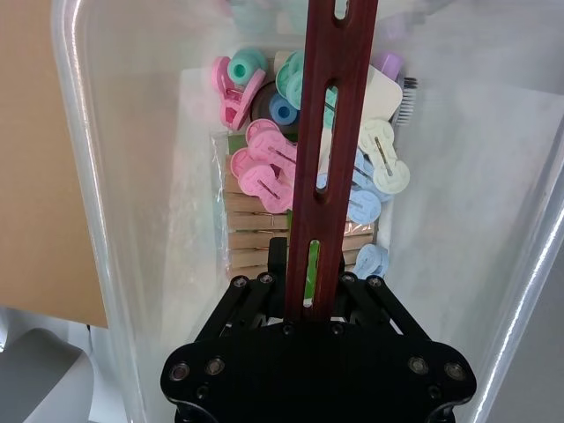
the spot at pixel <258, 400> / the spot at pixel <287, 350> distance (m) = 0.020
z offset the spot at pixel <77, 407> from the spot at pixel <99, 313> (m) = 0.072
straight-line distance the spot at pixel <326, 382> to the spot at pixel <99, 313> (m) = 0.410
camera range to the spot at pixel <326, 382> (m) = 0.104
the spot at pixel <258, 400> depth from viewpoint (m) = 0.100
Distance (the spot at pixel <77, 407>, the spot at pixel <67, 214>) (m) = 0.317
